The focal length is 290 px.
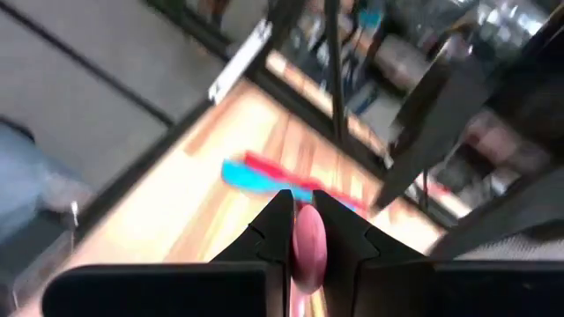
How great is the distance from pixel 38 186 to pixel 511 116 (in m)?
0.49

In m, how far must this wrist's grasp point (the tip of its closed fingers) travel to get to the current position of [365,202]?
0.44

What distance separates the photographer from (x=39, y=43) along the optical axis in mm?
1356

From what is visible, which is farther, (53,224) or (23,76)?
(23,76)

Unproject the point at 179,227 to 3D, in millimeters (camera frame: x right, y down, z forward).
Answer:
(-101, 71, 288)

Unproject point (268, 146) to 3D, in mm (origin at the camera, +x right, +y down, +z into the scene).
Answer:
(-18, -16, 454)

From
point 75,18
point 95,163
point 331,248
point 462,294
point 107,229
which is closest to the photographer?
point 462,294

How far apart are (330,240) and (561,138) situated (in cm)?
13.1

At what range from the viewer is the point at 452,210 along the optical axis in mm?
689

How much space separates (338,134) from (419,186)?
0.23 meters

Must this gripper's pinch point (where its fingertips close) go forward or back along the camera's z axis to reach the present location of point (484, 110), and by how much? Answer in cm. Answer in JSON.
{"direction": "forward", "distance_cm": 3.9}

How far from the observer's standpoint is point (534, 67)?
0.13 metres

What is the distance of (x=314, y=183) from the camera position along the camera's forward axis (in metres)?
0.46

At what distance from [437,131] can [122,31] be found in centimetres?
205.7

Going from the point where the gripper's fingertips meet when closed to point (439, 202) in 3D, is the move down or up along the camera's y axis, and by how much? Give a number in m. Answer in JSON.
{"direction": "down", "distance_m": 0.090}

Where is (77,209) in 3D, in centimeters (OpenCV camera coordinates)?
(-17.2, 4.5, 24.3)

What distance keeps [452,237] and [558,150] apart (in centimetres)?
7.0

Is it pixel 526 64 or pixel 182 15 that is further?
pixel 182 15

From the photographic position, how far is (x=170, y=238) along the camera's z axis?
0.28 metres

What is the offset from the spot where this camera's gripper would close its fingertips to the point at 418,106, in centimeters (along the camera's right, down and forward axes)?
(6.5, -4.6, 4.7)

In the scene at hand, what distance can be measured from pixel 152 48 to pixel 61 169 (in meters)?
1.64

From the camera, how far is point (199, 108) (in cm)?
41.5

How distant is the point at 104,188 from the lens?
10.53 inches

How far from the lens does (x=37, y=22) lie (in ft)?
4.63

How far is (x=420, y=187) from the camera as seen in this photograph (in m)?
0.64

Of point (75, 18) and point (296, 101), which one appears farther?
point (75, 18)

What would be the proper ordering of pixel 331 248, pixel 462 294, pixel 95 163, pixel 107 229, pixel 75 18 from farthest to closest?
pixel 75 18 > pixel 95 163 > pixel 107 229 > pixel 331 248 > pixel 462 294
